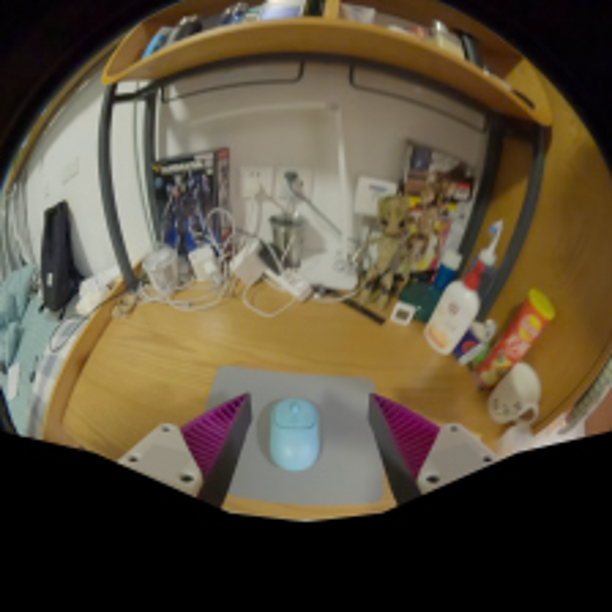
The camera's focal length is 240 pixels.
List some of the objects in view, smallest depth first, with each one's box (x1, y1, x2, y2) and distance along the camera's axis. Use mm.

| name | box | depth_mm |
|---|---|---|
| gray mouse pad | [205, 366, 382, 505] | 264 |
| light blue computer mouse | [270, 399, 320, 470] | 279 |
| wooden mannequin figure | [358, 197, 410, 309] | 437 |
| white power adapter | [230, 240, 265, 287] | 505 |
| metal mesh pen holder | [270, 216, 306, 268] | 514 |
| white power strip | [265, 268, 311, 301] | 516 |
| white power adapter | [189, 246, 221, 287] | 525 |

